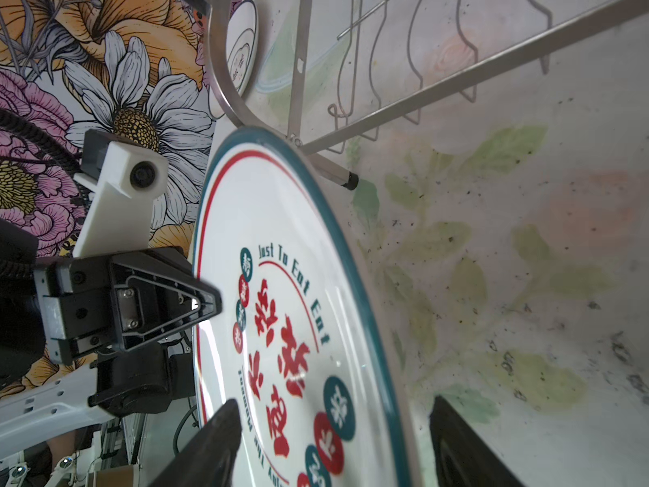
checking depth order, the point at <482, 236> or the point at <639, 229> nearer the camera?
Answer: The point at <639, 229>.
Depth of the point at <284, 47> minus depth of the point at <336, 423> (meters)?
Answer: 0.339 metres.
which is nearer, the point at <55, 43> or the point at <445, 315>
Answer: The point at <445, 315>.
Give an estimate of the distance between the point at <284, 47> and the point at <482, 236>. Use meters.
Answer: 0.400 metres.
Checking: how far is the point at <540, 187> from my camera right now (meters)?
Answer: 0.163 metres.
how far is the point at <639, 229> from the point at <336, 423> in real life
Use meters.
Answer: 0.171 metres.
